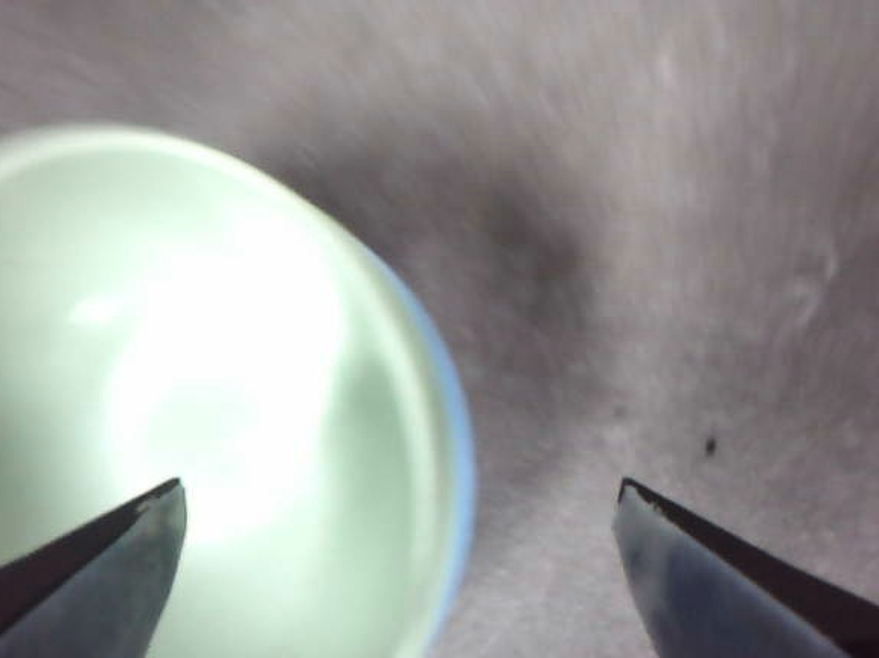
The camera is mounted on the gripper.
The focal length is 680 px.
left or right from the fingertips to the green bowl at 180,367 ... left
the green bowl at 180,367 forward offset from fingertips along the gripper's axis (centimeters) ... 7.6
